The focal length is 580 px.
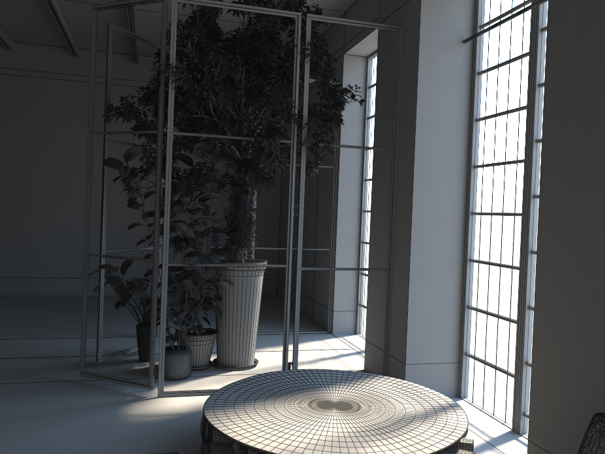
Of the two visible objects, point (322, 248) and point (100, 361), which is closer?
point (100, 361)

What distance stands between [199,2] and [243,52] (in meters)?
0.70

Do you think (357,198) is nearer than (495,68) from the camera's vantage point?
No

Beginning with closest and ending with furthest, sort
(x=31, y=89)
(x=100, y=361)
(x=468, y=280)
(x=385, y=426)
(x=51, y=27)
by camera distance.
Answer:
(x=385, y=426) → (x=468, y=280) → (x=100, y=361) → (x=51, y=27) → (x=31, y=89)

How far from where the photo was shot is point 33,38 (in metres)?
9.61

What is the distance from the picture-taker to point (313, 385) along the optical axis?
13.8ft

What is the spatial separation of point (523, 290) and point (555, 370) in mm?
1217

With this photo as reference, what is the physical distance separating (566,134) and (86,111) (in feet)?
29.2

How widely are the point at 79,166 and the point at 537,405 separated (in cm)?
891

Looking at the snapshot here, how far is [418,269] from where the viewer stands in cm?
512

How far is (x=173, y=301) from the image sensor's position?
225 inches

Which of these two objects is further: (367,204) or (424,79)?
(367,204)

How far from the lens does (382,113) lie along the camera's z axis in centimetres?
583

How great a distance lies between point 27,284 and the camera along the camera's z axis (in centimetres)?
1007

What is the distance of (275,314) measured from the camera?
9136 millimetres

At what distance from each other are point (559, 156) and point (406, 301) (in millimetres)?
2234

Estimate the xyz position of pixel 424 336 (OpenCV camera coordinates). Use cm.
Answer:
(109, 98, 516)

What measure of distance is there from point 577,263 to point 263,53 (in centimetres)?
373

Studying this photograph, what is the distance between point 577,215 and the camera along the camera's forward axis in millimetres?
3110

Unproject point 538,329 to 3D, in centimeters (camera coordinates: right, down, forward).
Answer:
(139, 60, 340)

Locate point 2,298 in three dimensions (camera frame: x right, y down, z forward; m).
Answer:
(-4.99, 1.19, 9.72)

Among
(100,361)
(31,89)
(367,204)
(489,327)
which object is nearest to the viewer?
(489,327)

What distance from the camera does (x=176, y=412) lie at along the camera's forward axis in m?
4.61
